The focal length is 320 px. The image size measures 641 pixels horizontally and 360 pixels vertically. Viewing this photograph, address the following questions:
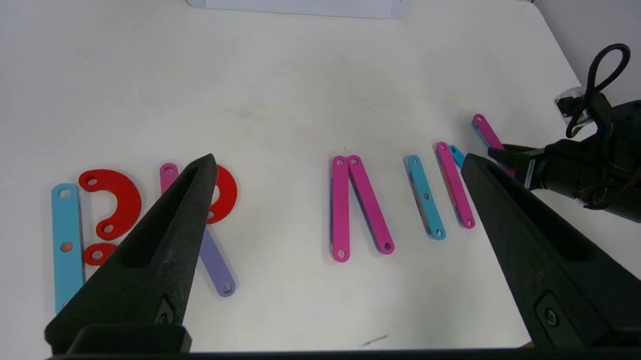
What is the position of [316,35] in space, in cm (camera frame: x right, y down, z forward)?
(-0.1, -21.2, 48.0)

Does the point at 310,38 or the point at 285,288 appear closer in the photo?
the point at 285,288

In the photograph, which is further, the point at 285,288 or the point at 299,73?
the point at 299,73

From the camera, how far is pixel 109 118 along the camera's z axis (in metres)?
0.342

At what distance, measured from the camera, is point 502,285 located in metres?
0.428

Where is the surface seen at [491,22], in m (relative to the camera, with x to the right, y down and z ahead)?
(0.348, -0.312, 0.643)

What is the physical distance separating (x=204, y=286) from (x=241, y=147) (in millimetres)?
158

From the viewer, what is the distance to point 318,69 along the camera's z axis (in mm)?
457

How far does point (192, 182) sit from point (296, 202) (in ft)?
0.911

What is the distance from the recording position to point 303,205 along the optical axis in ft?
1.243

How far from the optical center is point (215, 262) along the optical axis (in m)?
0.321

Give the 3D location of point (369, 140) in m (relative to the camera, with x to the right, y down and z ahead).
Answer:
(0.072, -0.051, 0.443)

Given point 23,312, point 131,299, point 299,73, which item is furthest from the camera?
point 299,73

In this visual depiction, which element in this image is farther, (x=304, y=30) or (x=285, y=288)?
(x=304, y=30)

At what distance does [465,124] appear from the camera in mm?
513

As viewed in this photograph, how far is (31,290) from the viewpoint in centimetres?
27.2

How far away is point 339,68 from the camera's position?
471 millimetres

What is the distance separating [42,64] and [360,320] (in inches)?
17.29

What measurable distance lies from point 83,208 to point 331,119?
29.5 centimetres

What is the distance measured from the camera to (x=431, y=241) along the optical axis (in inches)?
16.46

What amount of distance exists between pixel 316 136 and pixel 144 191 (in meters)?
0.208

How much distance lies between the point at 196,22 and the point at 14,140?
0.242m

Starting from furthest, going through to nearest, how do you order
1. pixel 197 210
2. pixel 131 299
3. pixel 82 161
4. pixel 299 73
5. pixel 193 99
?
pixel 299 73 > pixel 193 99 > pixel 82 161 > pixel 197 210 > pixel 131 299
